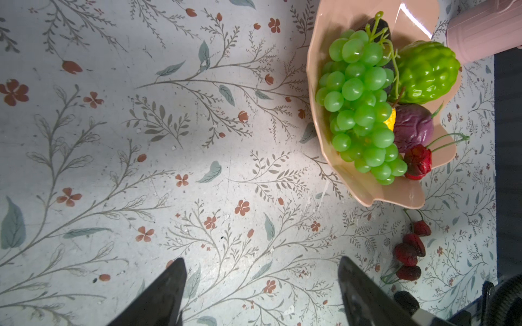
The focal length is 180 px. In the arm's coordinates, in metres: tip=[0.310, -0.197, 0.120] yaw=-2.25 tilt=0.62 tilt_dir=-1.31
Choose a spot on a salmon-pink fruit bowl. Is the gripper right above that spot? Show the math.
Salmon-pink fruit bowl: pixel (341, 15)
Spot straight below the gripper: (219, 217)
Offset right in the picture ≈ 0.126 m
Offset up in the picture ≈ 0.207 m
Picture right, in the arm's axes = (cos(yaw), sin(yaw)) = (cos(-2.25), sin(-2.25)) = (-0.628, -0.778)
Picture up, in the arm's axes = (-sin(yaw), cos(yaw)) = (0.778, -0.628)
Move = offset right × picture right + offset up × picture up = 0.126 × (-0.628, -0.778) + 0.207 × (0.778, -0.628) = (0.082, -0.228) m
Goal = tip + move = (0.310, -0.197) + (0.082, -0.228) = (0.392, -0.425) m
Length of the move = √(0.082² + (-0.228)²) = 0.242 m
Lined up (within 0.02 m)? 0.242 ≥ 0.02, so no
